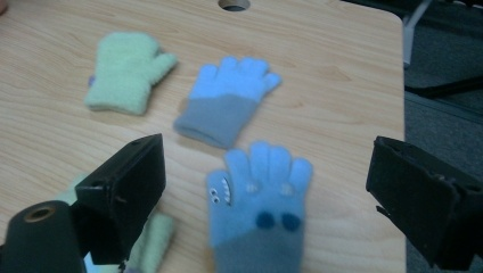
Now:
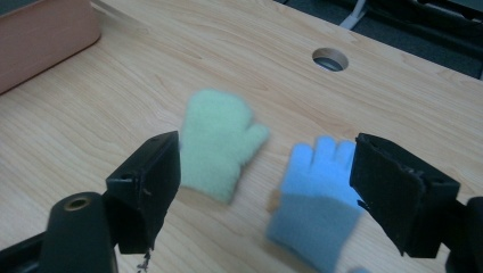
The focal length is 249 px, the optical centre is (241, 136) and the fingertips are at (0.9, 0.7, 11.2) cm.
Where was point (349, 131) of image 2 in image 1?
[250, 52]
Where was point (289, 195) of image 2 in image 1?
[196, 99]
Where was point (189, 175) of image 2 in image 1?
[102, 95]
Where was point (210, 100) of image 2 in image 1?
[118, 39]
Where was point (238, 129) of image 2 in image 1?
[147, 56]
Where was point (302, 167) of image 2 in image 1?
[207, 80]
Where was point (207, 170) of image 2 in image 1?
[119, 89]
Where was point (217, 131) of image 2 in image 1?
[127, 60]
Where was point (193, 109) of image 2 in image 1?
[103, 48]
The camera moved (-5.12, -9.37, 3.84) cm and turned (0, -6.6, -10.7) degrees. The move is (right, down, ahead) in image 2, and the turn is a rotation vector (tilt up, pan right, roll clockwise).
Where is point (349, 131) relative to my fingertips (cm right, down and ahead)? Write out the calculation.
In image 1: (250, 52)
Lens distortion: small
Corrected for the turn = (250, 52) rotated by (0, 6.6, 10.7) degrees = (295, 57)
Disparity in y = 57 - 131 = -74 px
Pixels from centre = 57 - 136 = -79 px
Depth = (focal length * move down - pixels from centre * move ahead) / disparity = (249 * (-9.37) - (-79) * 3.84) / (-74) = (-2333.13 - (-303.36)) / (-74) = -2029.77 / (-74) = 27.4 cm
Right of the camera = (x - centre x) * depth / focal length = (349 - 241) * 27.4 / 249 = 11.9 cm
Down from the camera = (y - centre y) * depth / focal length = (131 - 136) * 27.4 / 249 = -0.6 cm
From the fingertips = (right, down, depth) - fingertips = (11.9, -0.6, 27.4) - (0.9, 0.7, 11.2) = (11.0, -1.3, 16.2) cm
Between the fingers? no
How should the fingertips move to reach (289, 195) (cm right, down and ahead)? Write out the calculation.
In image 1: (196, 99)
Lens distortion: small
Corrected for the turn = (196, 99) rotated by (0, 6.6, 10.7) degrees = (232, 94)
Disparity in y = 94 - 195 = -101 px
Pixels from centre = 94 - 136 = -42 px
Depth = (focal length * move down - pixels from centre * move ahead) / disparity = (249 * (-9.37) - (-42) * 3.84) / (-101) = (-2333.13 - (-161.28)) / (-101) = -2171.85 / (-101) = 21.5 cm
Right of the camera = (x - centre x) * depth / focal length = (289 - 241) * 21.5 / 249 = 4.1 cm
Down from the camera = (y - centre y) * depth / focal length = (195 - 136) * 21.5 / 249 = 5.1 cm
From the fingertips = (right, down, depth) - fingertips = (4.1, 5.1, 21.5) - (0.9, 0.7, 11.2) = (3.2, 4.4, 10.3) cm
Between the fingers? no
